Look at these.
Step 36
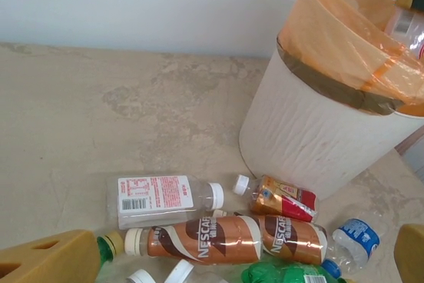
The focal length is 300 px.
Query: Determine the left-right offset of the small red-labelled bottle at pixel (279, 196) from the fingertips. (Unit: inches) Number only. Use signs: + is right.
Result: +2.1
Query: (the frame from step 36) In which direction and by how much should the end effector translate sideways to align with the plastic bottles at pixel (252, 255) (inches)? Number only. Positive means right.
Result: +0.4
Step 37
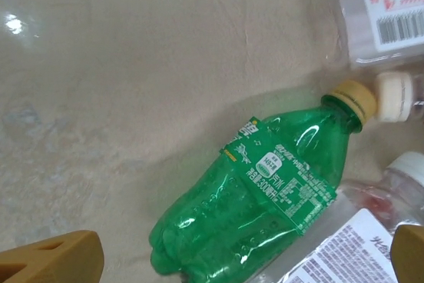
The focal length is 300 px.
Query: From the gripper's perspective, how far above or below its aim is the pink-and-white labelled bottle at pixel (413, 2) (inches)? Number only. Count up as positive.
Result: +2.5
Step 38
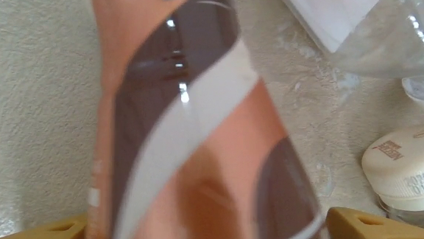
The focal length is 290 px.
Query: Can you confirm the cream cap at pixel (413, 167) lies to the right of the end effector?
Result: Yes.
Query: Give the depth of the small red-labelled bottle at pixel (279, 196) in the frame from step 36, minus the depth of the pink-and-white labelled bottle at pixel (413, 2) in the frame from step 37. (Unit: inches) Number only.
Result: 11.3
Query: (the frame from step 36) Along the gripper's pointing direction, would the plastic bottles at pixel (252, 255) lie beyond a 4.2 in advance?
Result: Yes.
